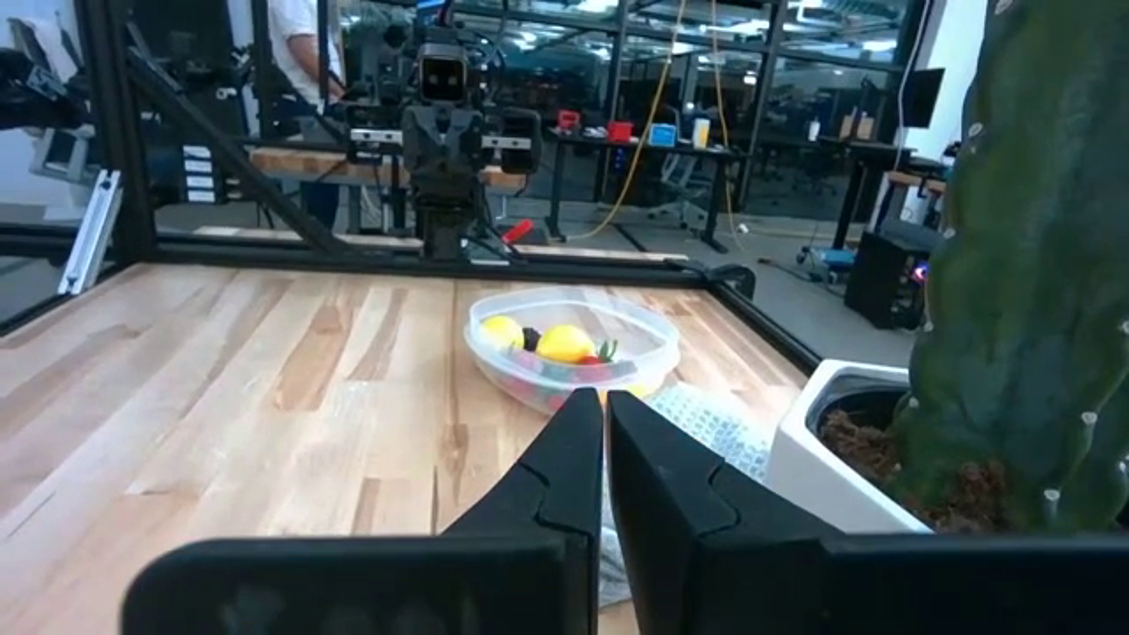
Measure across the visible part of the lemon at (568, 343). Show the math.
Actual size ~ 4.8 cm
Opposite edges: (538, 343), (593, 343)
Size in pixels = 593 - 538 = 55 px
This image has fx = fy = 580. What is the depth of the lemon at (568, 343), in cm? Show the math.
Distance from the camera = focal length * actual size / size in pixels = 580 * 4.8 / 55 = 50.6 cm
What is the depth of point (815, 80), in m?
4.630
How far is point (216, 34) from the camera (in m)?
1.945
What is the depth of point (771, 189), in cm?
497.7
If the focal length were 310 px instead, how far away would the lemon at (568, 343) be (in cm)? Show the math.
Distance from the camera = focal length * actual size / size in pixels = 310 * 4.8 / 55 = 27.1 cm
